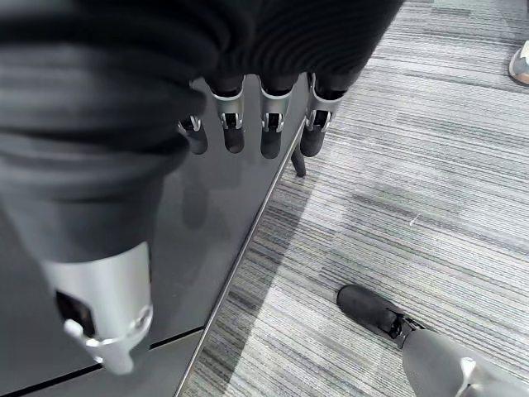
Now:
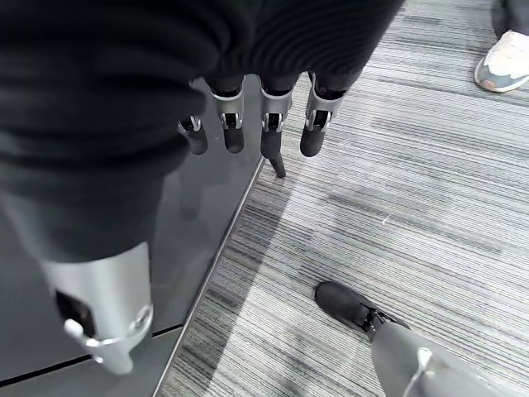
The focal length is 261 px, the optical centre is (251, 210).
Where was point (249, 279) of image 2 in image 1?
[267, 281]
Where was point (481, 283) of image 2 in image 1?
[518, 289]
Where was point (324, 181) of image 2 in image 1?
[347, 180]
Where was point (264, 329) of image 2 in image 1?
[283, 332]
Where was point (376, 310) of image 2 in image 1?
[404, 316]
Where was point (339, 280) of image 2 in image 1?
[362, 284]
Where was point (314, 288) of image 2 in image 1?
[336, 291]
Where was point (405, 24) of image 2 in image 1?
[433, 16]
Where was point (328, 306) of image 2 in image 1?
[351, 310]
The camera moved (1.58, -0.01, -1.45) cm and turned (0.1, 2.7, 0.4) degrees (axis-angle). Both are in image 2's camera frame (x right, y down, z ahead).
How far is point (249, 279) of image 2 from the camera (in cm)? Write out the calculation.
Match in image 1: (267, 281)
Lens distortion: small
Without the rotation = (267, 281) rotated by (-0.1, -2.7, -0.4) degrees = (255, 281)
Shift in x = 255 - 249 = 6 px, too small to triangulate
Depth by eye ≈ 62.2 cm
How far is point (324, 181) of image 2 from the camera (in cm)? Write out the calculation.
Match in image 1: (347, 180)
Lens distortion: small
Without the rotation = (347, 180) rotated by (-0.1, -2.7, -0.4) degrees = (333, 180)
Shift in x = 333 - 324 = 9 px, too small to triangulate
Depth by eye ≈ 63.6 cm
